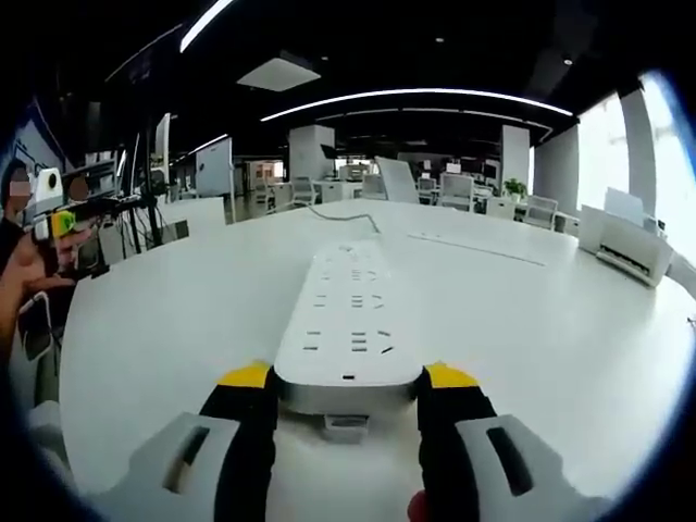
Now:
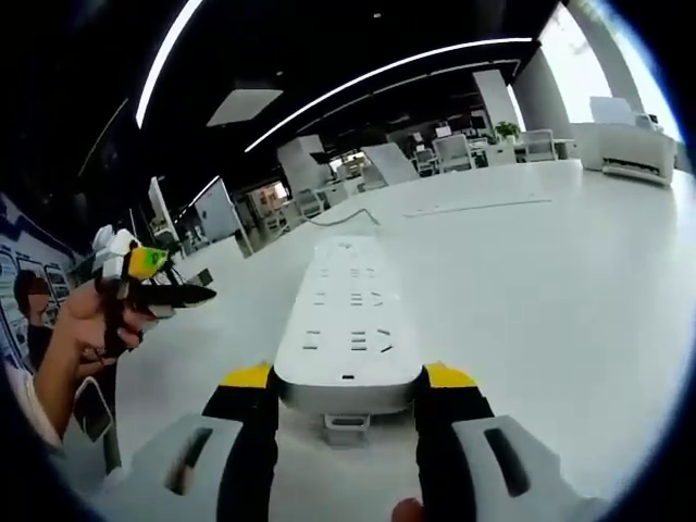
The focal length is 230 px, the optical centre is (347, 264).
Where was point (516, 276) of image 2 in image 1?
[506, 320]
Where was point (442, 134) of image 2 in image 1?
[451, 170]
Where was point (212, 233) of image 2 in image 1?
[202, 187]
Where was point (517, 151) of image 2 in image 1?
[517, 210]
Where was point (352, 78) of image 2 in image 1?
[388, 89]
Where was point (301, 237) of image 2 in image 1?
[295, 222]
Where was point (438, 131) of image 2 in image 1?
[449, 166]
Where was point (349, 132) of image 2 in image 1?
[363, 137]
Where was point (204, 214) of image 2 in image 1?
[202, 167]
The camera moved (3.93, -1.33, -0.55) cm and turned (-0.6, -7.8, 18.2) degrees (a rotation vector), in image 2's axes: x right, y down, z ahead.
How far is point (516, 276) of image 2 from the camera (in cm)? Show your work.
Same point in image 1: (506, 320)
Lens distortion: too large to triangulate
Estimated depth ≈ 16.3 cm
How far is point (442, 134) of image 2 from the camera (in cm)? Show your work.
Same point in image 1: (451, 170)
Lens distortion: too large to triangulate
Estimated depth ≈ 446.4 cm
